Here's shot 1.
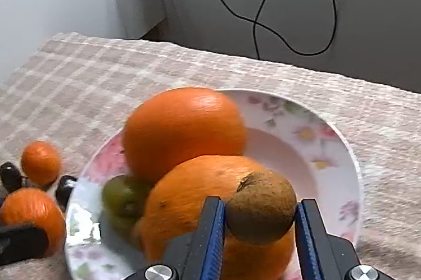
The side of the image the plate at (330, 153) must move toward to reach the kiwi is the left.
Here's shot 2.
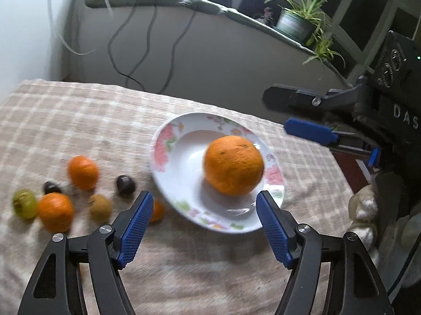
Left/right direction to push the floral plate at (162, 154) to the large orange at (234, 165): right.
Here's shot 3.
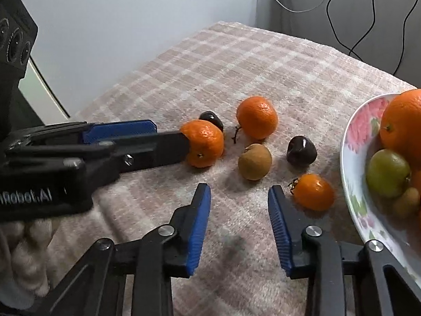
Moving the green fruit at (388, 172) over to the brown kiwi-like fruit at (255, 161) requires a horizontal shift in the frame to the left.
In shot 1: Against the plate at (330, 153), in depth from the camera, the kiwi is closer.
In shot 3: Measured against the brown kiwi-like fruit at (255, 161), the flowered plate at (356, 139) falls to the right in the image.
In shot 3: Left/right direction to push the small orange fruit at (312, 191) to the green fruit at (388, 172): right.
